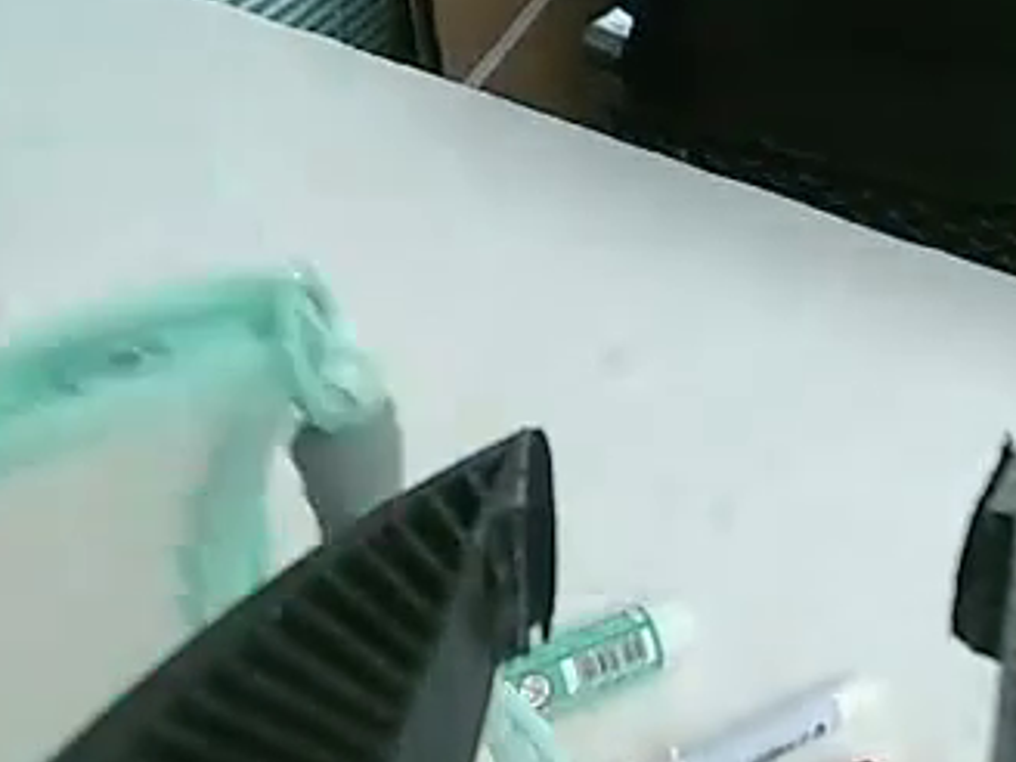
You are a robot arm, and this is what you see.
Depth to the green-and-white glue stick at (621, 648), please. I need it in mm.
Approximately 396 millimeters.
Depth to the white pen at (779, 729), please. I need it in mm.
Approximately 393 millimeters.
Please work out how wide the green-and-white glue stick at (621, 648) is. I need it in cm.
2.1 centimeters wide.
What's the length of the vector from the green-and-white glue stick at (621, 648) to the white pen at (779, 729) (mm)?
Straight line: 49 millimeters.
